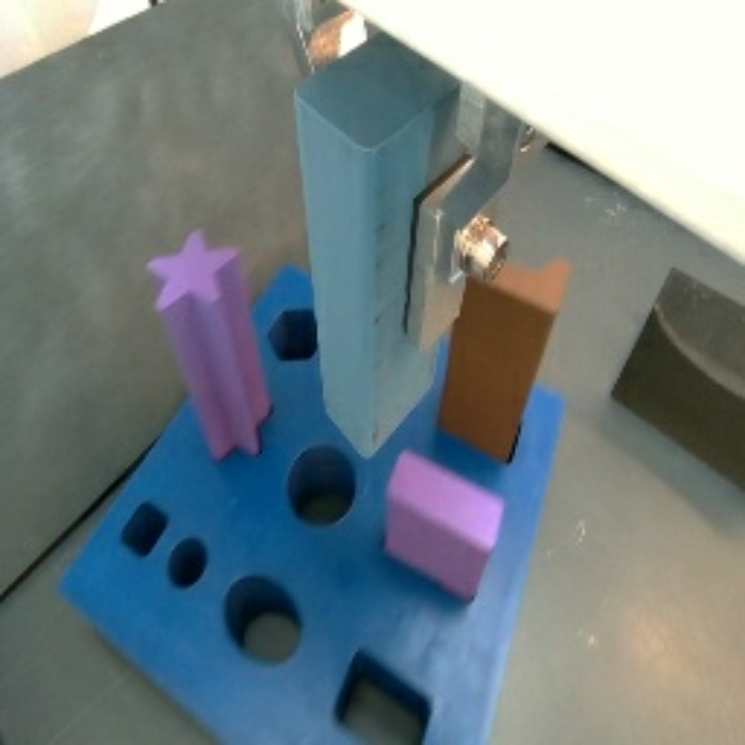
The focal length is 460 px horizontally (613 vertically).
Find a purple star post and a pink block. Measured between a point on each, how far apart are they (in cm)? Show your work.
Purple star post: pixel (202, 301), depth ≈ 21.7 cm
Pink block: pixel (440, 525), depth ≈ 21.4 cm
Difference across the image ≈ 13.8 cm
Depth difference = 21.7 - 21.4 = 0.3 cm
Distance = √(difference across the image² + depth difference²) = √(13.8² + 0.3²) = 13.8 cm
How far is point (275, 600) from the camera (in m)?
0.273
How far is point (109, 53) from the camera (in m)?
0.335
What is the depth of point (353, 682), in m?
0.258
